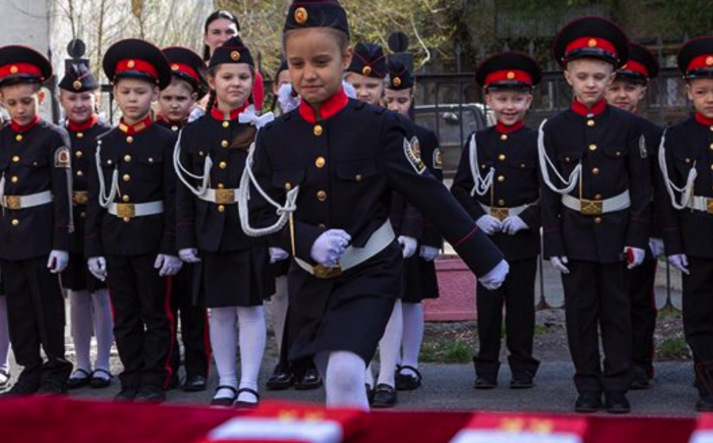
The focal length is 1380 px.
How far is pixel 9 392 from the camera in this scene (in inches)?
328

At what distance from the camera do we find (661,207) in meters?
7.69

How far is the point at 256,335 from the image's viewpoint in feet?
25.7

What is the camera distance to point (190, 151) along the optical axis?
784 cm

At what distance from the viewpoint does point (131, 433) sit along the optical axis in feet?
9.37

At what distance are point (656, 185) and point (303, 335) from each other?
10.5 ft

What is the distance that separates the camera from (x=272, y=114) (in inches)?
325

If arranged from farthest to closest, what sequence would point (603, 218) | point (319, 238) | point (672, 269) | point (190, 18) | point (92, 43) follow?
1. point (190, 18)
2. point (92, 43)
3. point (672, 269)
4. point (603, 218)
5. point (319, 238)

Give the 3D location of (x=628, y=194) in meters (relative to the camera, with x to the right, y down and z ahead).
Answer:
(1.48, -0.15, 7.56)

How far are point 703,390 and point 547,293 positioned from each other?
6.81 m

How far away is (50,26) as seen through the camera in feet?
51.2

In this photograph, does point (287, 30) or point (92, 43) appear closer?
point (287, 30)

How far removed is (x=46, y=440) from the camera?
111 inches

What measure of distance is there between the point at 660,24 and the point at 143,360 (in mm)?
31129

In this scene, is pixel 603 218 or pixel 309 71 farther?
pixel 603 218

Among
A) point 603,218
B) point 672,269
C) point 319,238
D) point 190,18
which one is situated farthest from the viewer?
point 190,18

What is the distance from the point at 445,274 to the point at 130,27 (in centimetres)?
999

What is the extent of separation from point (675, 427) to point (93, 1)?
15.7 metres

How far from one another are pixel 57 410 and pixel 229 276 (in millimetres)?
4674

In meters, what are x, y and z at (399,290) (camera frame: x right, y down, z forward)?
(0.16, 0.26, 5.29)

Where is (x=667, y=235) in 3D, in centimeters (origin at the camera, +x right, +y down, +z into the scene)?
(170, 7, 762)

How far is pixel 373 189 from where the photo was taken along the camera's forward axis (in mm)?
5309
